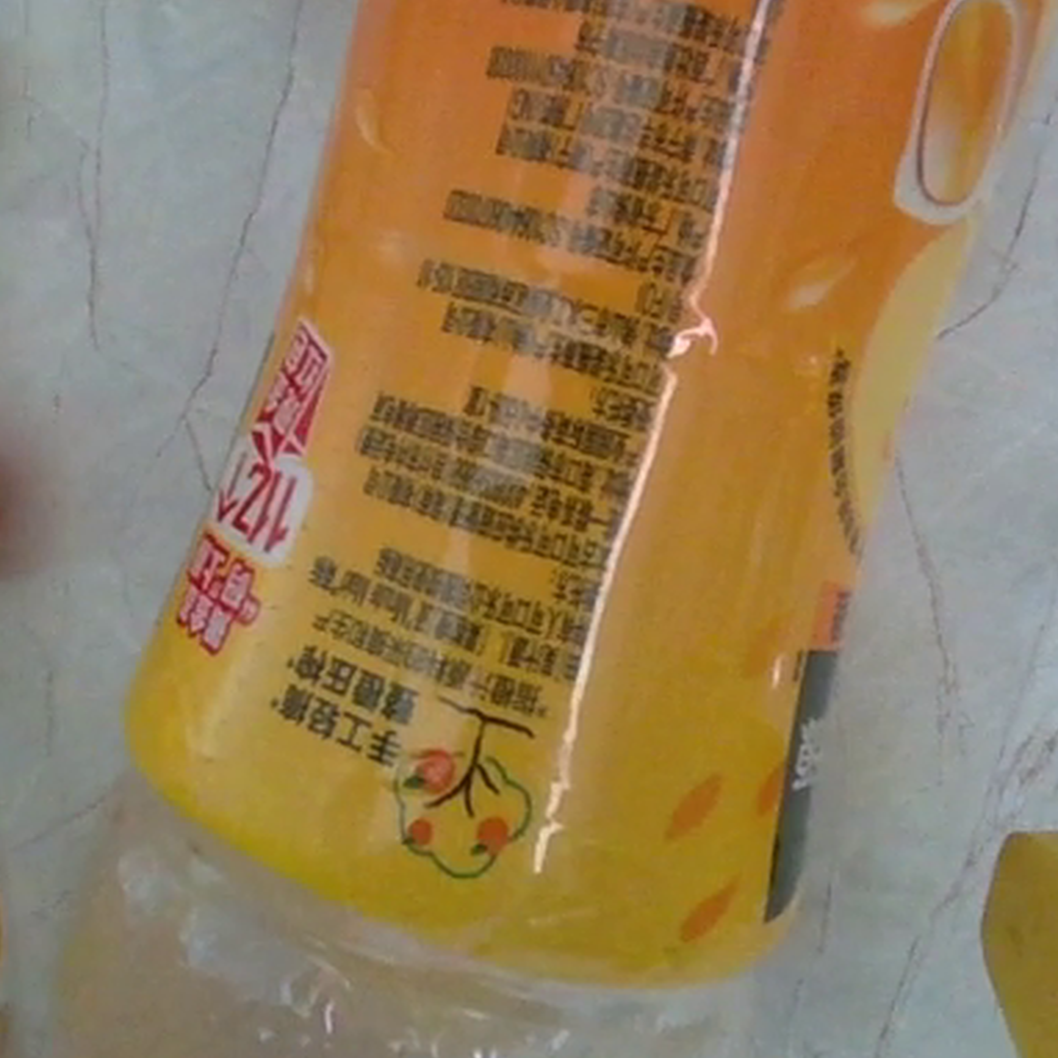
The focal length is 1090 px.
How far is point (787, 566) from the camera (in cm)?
7.7
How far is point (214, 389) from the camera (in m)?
0.14
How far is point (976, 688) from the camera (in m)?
0.13
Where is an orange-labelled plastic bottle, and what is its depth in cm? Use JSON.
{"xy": [635, 342], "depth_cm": 7.4}
